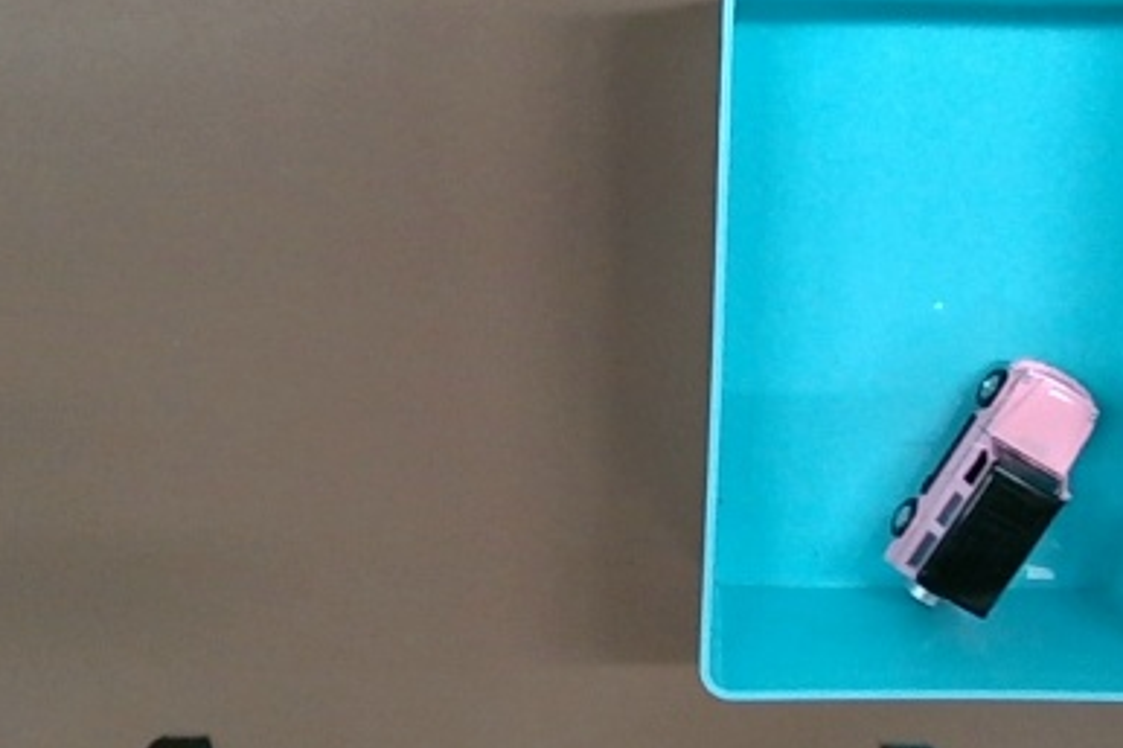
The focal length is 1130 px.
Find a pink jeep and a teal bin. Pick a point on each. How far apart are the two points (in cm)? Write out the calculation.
Pink jeep: at (990, 499), depth ≈ 53.0 cm
Teal bin: at (996, 152), depth ≈ 54.8 cm
Gap in the image plane ≈ 16.7 cm
Depth gap = 54.8 − 53.0 = 1.8 cm
Straight-line distance = √(gap in the image plane² + depth gap²) = √(16.7² + 1.8²) = 16.8 cm
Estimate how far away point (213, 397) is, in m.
0.57
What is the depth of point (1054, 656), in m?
0.53
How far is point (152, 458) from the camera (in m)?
0.58
